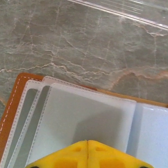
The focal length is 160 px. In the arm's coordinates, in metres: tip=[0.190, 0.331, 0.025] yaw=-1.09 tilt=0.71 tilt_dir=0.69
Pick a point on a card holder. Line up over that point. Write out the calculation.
Card holder: pixel (91, 114)
Going straight down, the gripper lands at: (92, 147)
Offset right in the image ≈ 0.001 m
Offset up in the image ≈ 0.020 m
Image right, in the arm's axes = (cos(yaw), sin(yaw)) = (cos(-1.09), sin(-1.09)) = (0.462, -0.887)
Image up, in the arm's axes = (-sin(yaw), cos(yaw)) = (0.887, 0.462)
Move = offset right · image right + offset up · image up = 0.001 · (0.462, -0.887) + 0.020 · (0.887, 0.462) = (0.018, 0.008) m
New position = tip + move = (0.190, 0.331) + (0.018, 0.008) = (0.208, 0.339) m
Length of the move = √(0.018² + 0.008²) = 0.01970 m
Lined up before the move (within 0.02 m)? 0.01970 < 0.02, so yes
